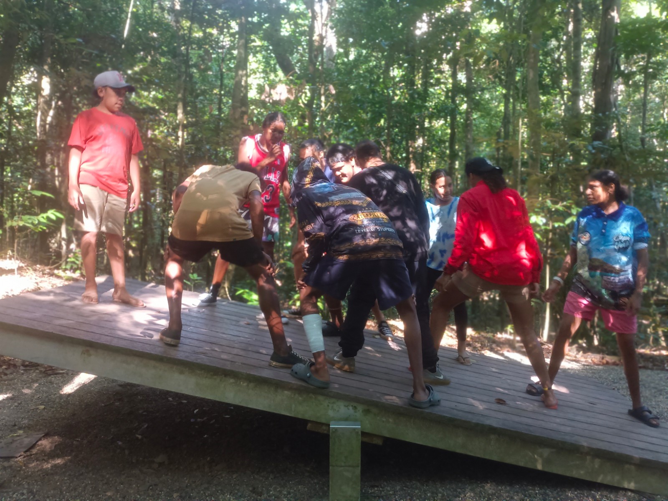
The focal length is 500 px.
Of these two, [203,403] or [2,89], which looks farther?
[2,89]

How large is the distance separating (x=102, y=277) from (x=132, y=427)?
2185 mm

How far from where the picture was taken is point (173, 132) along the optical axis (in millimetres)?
8586

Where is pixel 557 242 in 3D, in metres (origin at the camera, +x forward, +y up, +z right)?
(7.57, 0.12, 3.36)

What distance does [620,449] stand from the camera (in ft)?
10.8

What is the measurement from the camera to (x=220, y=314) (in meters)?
5.10

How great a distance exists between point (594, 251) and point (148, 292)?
14.4 ft

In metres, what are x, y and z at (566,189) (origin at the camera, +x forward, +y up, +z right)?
(8.03, 0.98, 3.72)

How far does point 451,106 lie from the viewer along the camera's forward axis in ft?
35.1

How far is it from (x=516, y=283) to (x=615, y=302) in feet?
2.73

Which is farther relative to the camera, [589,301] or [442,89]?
[442,89]

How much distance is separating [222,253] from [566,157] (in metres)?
6.49

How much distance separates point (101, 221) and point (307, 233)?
217 cm

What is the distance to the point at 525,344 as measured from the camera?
12.3 feet

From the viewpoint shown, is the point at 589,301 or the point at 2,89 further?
the point at 2,89

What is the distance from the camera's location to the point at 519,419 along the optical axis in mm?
3514

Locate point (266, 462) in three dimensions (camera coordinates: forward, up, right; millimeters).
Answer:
(3889, -1640, -519)

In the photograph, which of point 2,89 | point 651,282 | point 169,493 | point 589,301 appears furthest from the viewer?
point 651,282

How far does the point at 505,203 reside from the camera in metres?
3.71

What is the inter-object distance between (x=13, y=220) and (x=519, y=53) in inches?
345

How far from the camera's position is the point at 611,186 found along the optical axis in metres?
3.82

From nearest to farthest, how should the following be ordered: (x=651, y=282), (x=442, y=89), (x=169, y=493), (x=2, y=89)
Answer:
(x=169, y=493) → (x=2, y=89) → (x=651, y=282) → (x=442, y=89)

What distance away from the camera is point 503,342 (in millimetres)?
8492
